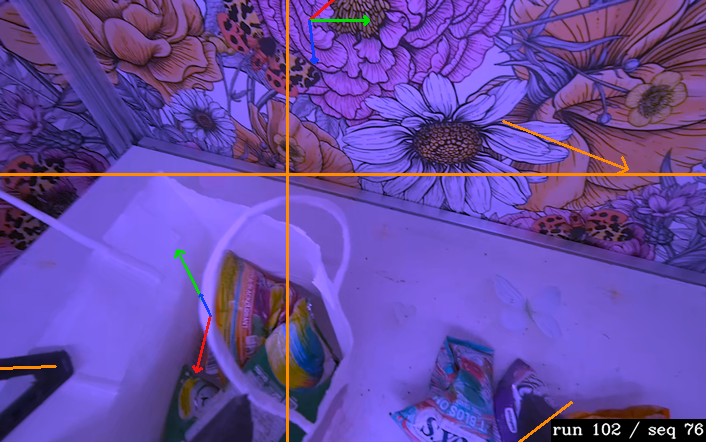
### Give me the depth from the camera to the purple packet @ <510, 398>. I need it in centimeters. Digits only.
37.1

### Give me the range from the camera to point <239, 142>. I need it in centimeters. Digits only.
67.2

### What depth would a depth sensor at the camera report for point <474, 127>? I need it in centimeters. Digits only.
46.8

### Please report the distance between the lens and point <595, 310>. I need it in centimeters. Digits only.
47.1

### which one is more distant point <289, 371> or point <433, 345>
point <433, 345>

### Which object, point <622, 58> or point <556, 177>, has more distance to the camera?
point <556, 177>

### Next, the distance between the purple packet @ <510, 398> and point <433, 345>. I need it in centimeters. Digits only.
11.4

